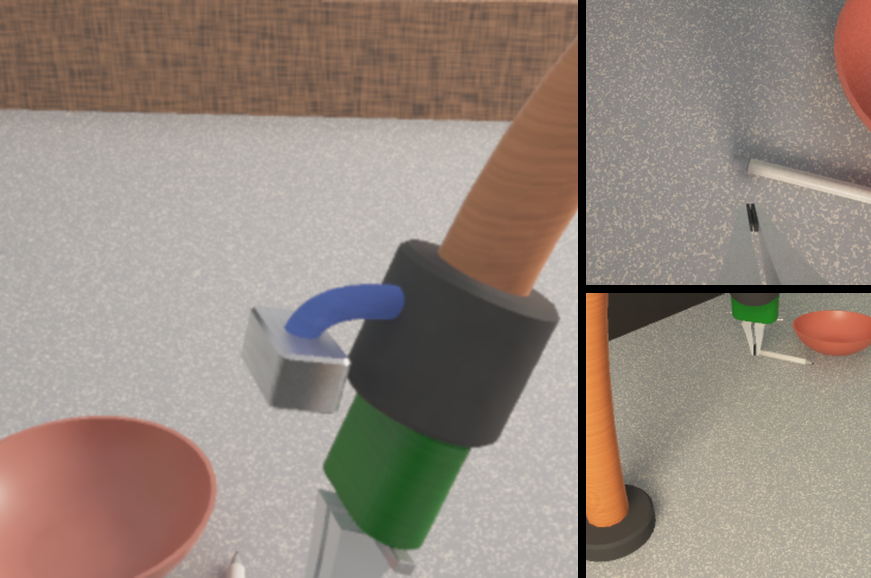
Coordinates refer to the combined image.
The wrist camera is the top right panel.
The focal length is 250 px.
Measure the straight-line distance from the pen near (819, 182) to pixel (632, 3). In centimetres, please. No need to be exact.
21 centimetres
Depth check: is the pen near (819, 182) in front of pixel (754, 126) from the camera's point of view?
yes
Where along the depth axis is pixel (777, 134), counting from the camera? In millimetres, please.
175 millimetres
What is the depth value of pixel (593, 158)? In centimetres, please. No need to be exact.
18 centimetres
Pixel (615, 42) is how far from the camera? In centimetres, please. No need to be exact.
21 centimetres
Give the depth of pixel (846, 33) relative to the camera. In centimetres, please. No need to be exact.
16 centimetres
